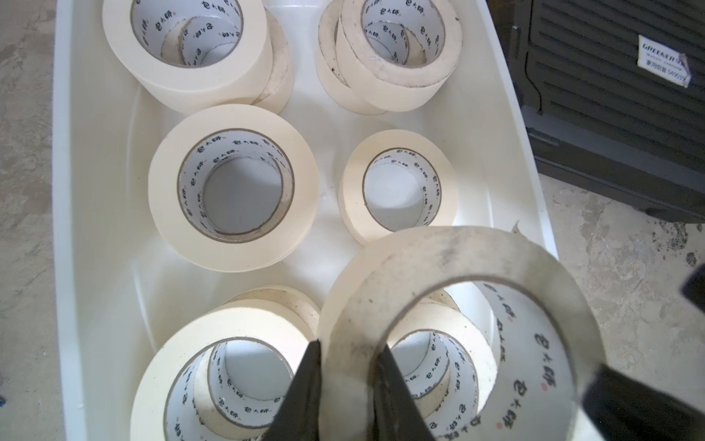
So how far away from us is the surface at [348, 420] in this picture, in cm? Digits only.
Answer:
7.6
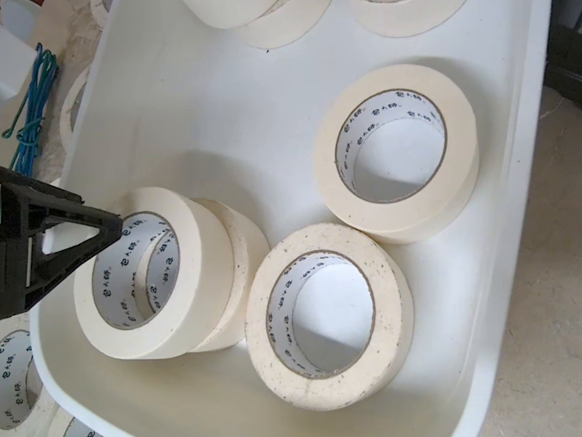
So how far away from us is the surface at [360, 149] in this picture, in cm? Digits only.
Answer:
33.0
